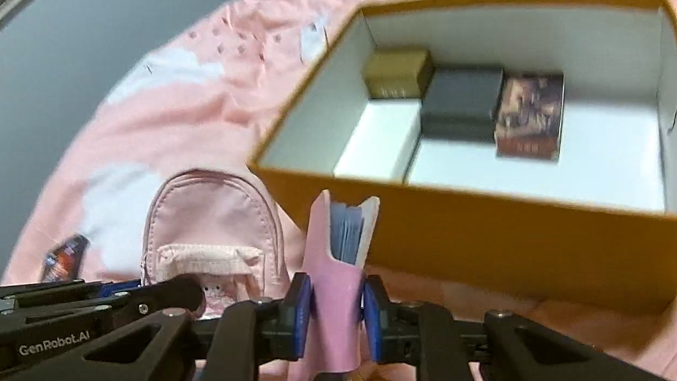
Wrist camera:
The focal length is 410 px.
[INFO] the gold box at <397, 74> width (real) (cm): 6.9
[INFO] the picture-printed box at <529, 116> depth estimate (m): 0.324
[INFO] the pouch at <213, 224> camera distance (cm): 20.8
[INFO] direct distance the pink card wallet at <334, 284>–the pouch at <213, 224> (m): 0.098
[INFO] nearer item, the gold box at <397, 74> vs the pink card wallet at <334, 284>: pink card wallet
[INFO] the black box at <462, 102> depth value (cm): 35.3
